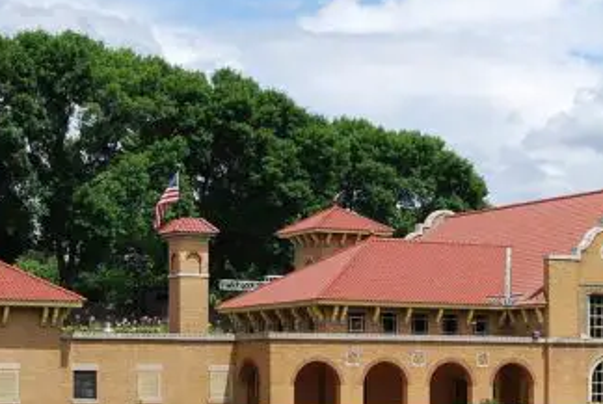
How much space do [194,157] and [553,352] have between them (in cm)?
2900

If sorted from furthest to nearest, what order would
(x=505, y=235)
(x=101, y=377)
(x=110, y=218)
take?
(x=110, y=218) > (x=505, y=235) > (x=101, y=377)

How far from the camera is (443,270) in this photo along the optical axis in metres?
55.4

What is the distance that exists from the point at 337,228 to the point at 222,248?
61.0 ft

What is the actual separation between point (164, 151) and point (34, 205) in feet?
20.2

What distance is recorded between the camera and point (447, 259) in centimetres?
5610

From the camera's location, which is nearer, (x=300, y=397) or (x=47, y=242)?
(x=300, y=397)

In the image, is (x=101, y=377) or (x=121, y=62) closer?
(x=101, y=377)

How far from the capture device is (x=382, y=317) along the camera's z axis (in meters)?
53.8

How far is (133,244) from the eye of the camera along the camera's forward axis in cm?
7483

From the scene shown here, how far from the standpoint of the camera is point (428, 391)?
52.2 meters

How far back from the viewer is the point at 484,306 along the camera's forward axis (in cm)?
5410

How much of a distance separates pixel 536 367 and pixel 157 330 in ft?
51.8

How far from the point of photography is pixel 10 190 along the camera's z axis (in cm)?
7262

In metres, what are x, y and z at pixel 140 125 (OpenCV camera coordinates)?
(-7.16, -3.41, 75.08)

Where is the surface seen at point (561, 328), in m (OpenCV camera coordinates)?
(8.20, 4.00, 52.43)

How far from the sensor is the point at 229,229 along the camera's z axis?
256 ft

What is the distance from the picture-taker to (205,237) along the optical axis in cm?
5513

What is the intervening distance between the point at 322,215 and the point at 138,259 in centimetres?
1697

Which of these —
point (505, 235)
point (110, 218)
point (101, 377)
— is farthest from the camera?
point (110, 218)

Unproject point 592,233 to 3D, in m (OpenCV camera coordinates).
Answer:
(9.33, 1.02, 53.12)

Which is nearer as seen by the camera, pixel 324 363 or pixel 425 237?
pixel 324 363

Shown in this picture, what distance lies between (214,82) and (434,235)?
62.9ft
